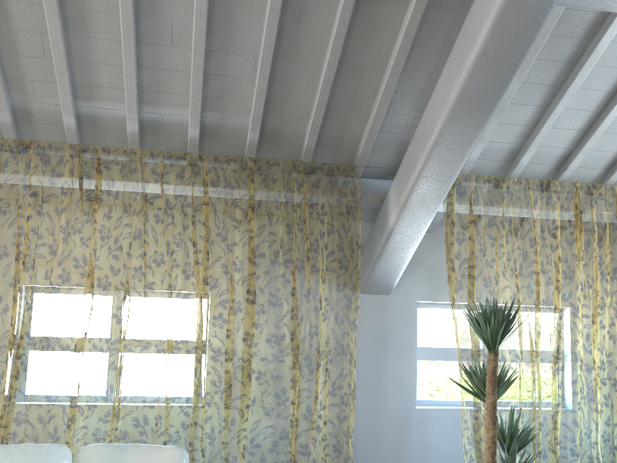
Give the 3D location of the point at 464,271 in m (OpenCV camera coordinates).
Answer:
(2.64, 0.67, 11.34)

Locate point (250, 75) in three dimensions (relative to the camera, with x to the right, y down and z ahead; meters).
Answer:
(-0.38, -1.04, 4.49)

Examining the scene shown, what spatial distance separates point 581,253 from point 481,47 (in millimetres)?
13886

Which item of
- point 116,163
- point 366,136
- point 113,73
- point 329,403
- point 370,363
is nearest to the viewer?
point 113,73

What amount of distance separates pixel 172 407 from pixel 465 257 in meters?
5.35

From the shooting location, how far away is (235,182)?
10713mm

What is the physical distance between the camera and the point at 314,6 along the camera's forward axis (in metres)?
4.07

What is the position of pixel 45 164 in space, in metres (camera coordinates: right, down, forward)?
(-4.11, -1.05, 10.51)

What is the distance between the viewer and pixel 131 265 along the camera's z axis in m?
10.5

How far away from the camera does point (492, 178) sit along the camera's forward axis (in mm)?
11391

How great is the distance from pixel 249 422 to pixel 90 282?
642cm

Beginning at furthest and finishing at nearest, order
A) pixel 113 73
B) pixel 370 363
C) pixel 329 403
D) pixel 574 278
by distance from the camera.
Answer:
pixel 574 278, pixel 329 403, pixel 370 363, pixel 113 73

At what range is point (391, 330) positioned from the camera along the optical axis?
587cm

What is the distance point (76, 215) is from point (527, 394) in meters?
7.95

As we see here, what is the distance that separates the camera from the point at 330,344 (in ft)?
34.2

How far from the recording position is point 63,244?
10473 millimetres

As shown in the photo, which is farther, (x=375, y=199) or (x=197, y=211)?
(x=197, y=211)

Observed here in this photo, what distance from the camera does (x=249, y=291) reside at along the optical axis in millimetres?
14976

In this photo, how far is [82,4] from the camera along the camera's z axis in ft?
13.0

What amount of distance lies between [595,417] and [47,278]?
839 centimetres

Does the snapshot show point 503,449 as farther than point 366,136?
No

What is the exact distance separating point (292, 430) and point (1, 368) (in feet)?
19.8

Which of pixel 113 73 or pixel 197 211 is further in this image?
pixel 197 211
